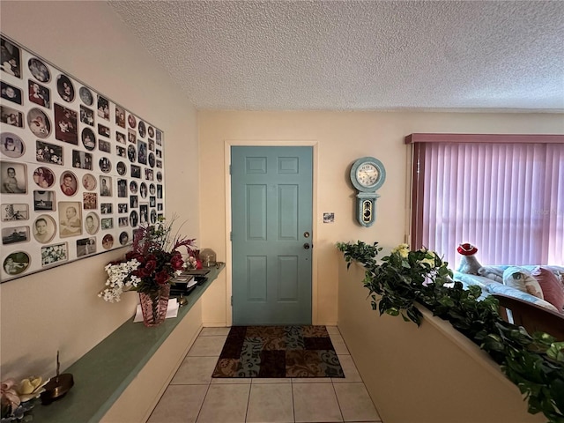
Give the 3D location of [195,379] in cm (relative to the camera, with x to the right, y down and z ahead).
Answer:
(-68, 132, 175)

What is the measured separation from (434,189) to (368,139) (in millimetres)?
906

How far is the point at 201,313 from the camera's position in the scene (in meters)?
2.47

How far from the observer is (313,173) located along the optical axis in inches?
95.3

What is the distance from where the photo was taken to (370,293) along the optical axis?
1.48 m

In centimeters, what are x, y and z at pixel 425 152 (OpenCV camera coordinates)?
(156, -64, 241)

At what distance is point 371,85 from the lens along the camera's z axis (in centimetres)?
186

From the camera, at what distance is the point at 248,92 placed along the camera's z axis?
1991 mm

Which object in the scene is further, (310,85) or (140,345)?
(310,85)

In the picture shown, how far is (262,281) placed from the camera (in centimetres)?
247

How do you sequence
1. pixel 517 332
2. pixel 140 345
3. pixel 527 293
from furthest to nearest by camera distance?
pixel 527 293 → pixel 140 345 → pixel 517 332

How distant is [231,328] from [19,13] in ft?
8.55

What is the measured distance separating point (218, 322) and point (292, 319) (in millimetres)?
832

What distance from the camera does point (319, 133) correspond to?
7.91ft

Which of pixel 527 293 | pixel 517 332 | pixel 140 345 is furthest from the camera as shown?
pixel 527 293

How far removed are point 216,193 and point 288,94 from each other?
4.07 ft

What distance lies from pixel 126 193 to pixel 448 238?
300 cm

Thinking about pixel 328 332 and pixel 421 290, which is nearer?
pixel 421 290

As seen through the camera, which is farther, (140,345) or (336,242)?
(336,242)

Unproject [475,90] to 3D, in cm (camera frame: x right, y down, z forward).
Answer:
(170, -106, 195)

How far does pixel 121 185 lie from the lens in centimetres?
118

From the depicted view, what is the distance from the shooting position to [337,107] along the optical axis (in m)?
2.30

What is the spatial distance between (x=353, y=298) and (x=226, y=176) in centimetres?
176
